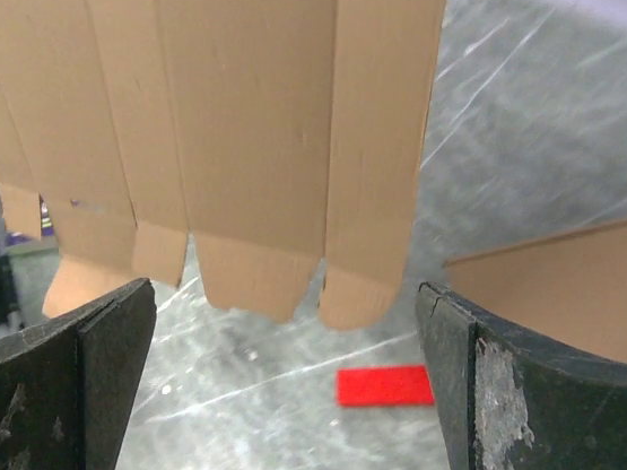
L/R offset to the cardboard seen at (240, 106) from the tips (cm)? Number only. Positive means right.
-3.0

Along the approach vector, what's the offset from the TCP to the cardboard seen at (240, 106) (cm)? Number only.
11.5

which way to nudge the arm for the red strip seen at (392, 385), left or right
right

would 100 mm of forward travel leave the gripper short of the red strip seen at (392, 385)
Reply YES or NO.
NO

